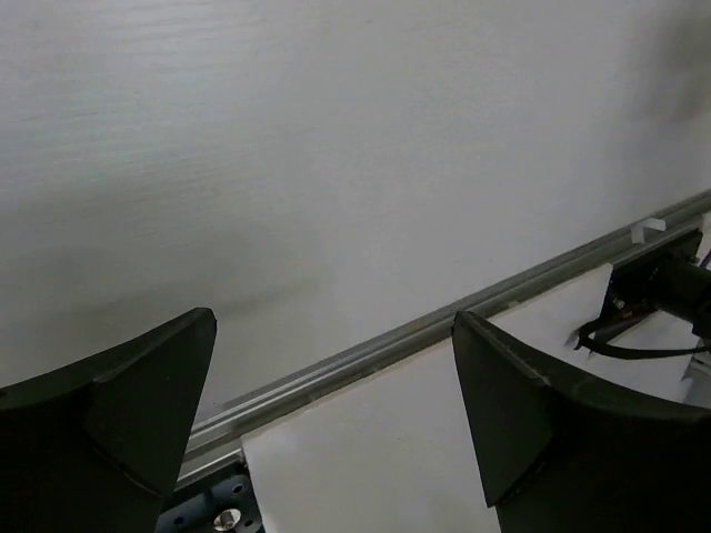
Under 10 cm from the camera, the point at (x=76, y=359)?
No
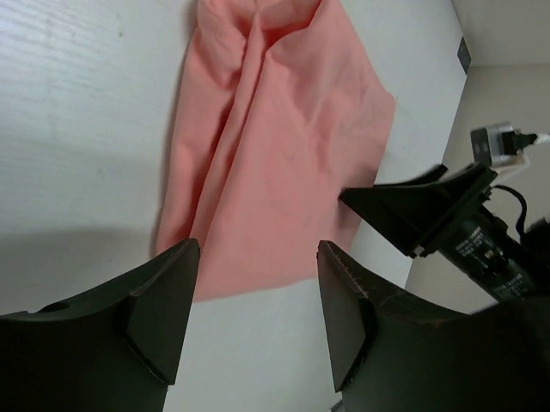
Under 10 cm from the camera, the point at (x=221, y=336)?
No
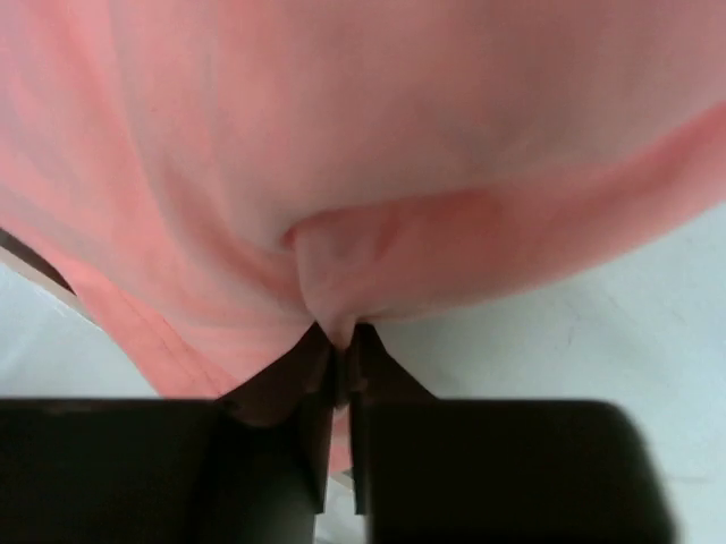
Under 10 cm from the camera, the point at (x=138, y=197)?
No
